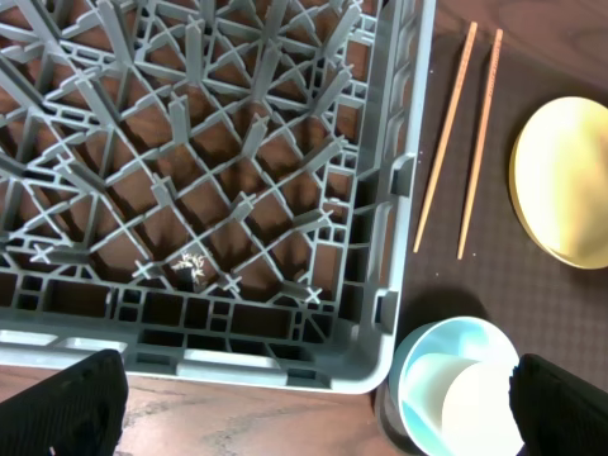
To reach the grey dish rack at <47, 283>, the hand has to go left.
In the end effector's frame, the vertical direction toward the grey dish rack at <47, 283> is down.
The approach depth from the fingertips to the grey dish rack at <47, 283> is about 17.4 cm.
